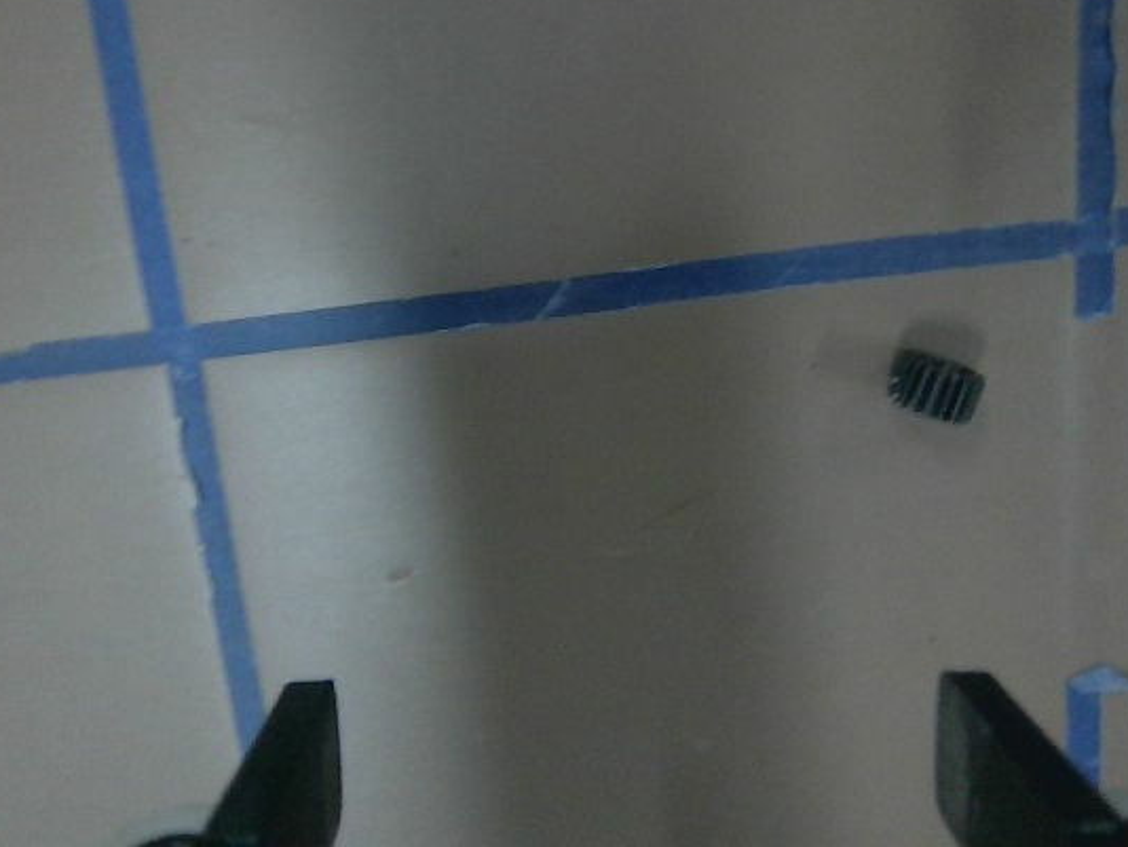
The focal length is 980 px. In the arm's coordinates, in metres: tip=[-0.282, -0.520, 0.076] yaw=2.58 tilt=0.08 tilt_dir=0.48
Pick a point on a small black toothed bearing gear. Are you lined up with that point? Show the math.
Small black toothed bearing gear: at (934, 385)
Spot straight below the gripper: (618, 480)
Gap right in the image ≈ 0.082 m
Gap up in the image ≈ 0.028 m
Image right, in the arm's axes = (cos(yaw), sin(yaw)) = (cos(2.58), sin(2.58)) = (-0.846, 0.533)
Image up, in the arm's axes = (-sin(yaw), cos(yaw)) = (-0.533, -0.846)
Move = gap right × image right + gap up × image up = 0.082 × (-0.846, 0.533) + 0.028 × (-0.533, -0.846) = (-0.084, 0.020) m
New position = tip + move = (-0.282, -0.520) + (-0.084, 0.020) = (-0.366, -0.500) m
Length of the move = √((-0.084)² + 0.020²) = 0.086 m
Lined up (within 0.02 m)? 0.086 ≥ 0.02, so no
